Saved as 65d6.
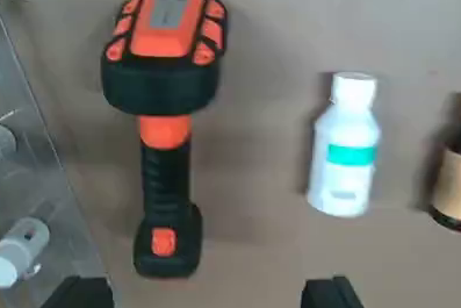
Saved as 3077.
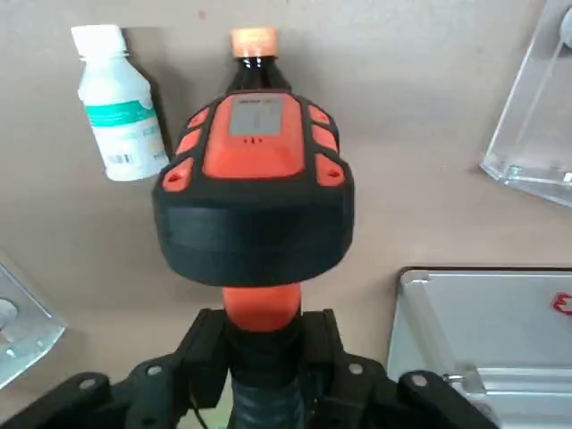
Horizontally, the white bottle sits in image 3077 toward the left.
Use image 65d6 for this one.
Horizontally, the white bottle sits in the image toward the right.
